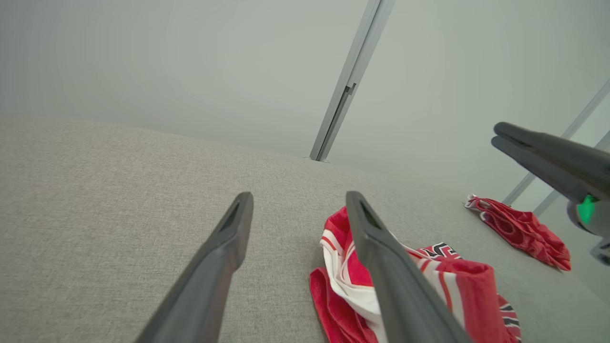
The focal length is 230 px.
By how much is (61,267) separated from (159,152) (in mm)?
194

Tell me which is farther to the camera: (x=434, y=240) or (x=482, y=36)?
(x=482, y=36)

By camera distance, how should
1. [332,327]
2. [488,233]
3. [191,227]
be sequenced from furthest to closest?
[488,233] → [191,227] → [332,327]

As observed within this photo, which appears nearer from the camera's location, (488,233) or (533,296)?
(533,296)

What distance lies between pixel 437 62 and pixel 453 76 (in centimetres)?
7.9

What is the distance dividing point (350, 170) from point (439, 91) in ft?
1.620

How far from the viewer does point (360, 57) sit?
65.3cm

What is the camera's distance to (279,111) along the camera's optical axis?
2.230ft

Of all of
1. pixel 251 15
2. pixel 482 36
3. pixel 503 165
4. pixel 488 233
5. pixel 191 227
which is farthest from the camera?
pixel 503 165

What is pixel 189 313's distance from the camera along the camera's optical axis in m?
0.057

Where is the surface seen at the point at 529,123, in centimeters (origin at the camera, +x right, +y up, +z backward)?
(84.8, 16.1, -85.4)

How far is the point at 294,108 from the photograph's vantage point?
2.247ft

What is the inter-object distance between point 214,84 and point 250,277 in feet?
1.768

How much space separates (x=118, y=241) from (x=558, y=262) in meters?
0.687

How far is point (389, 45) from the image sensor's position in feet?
2.127

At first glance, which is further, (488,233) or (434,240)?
(488,233)

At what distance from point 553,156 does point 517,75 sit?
85.3 cm

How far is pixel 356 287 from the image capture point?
0.621 feet

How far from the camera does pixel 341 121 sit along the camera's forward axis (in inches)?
29.13

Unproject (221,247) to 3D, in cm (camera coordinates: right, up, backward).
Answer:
(-2.6, -2.6, -7.5)

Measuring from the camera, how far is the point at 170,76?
57.5 cm

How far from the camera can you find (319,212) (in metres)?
0.310

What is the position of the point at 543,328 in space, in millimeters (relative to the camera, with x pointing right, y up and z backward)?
(296, -202, -269)
